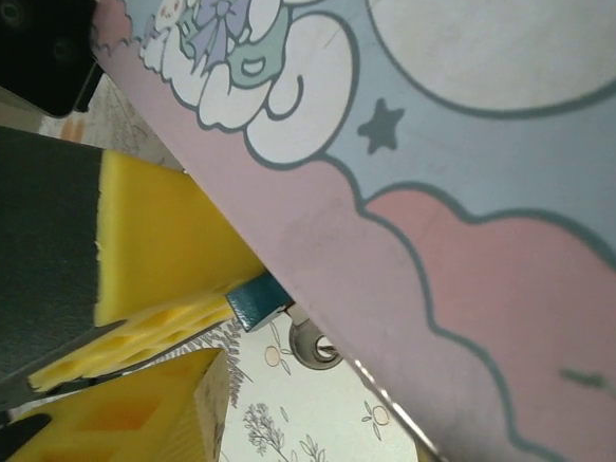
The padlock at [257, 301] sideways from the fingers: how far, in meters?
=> 0.014 meters left
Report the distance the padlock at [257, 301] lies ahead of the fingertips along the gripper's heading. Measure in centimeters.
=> 0.7 centimeters
